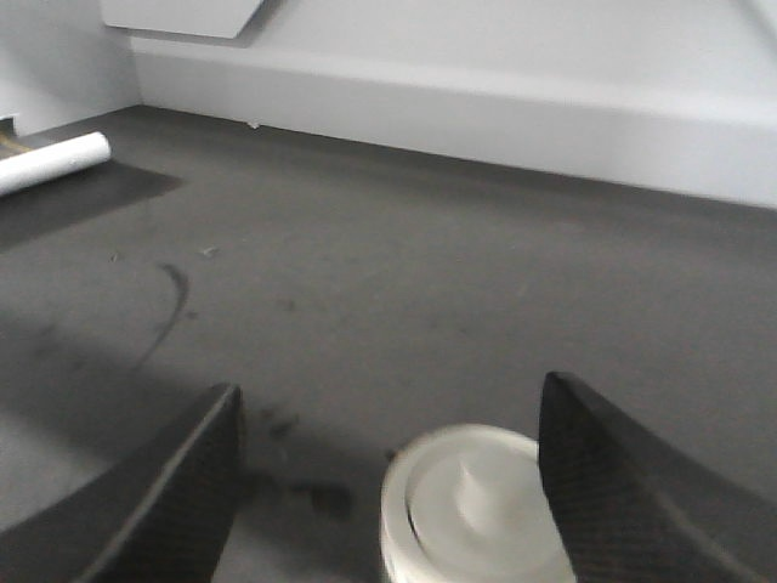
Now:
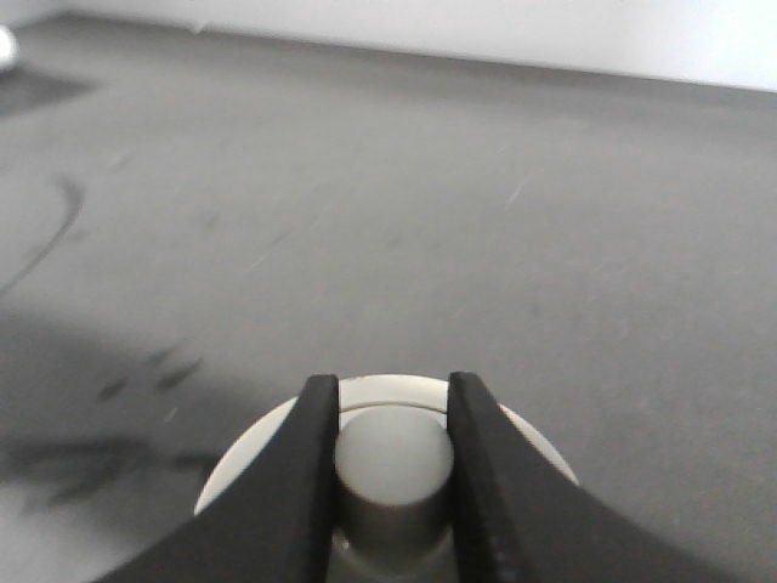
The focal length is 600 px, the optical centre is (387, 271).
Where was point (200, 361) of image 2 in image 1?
[298, 417]
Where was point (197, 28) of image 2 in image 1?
[253, 124]
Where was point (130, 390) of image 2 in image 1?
[251, 437]
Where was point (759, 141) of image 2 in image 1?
[724, 247]
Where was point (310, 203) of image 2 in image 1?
[365, 292]
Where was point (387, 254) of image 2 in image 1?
[429, 337]
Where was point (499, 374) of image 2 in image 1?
[517, 433]
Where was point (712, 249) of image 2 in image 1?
[679, 340]
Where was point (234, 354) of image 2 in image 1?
[322, 412]
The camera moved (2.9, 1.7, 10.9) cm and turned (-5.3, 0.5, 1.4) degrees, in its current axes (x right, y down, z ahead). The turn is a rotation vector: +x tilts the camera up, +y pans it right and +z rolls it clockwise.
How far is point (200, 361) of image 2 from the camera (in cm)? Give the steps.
Same point in image 1: (298, 417)
Lens distortion: small
Corrected for the turn = (298, 417) rotated by (5.3, -0.5, -1.4) degrees = (297, 362)
Parallax in x = 297 − 200 = 97 px
Pixels from centre = 297 − 387 = -90 px
Depth = (focal length × move right − pixels from centre × move ahead) ÷ parallax = (600 × 2.9 − (-90) × 10.9) ÷ 97 = (1740 − (-981)) ÷ 97 = 2721 ÷ 97 = 28.1 cm
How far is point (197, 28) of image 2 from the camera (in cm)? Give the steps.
Same point in image 1: (253, 124)
Lens distortion: small
Corrected for the turn = (253, 124) rotated by (5.3, -0.5, -1.4) degrees = (239, 67)
Parallax in x = 239 − 197 = 42 px
Pixels from centre = 239 − 387 = -148 px
Depth = (focal length × move right − pixels from centre × move ahead) ÷ parallax = (600 × 2.9 − (-148) × 10.9) ÷ 42 = (1740 − (-1613.2)) ÷ 42 = 3353.2 ÷ 42 = 79.8 cm
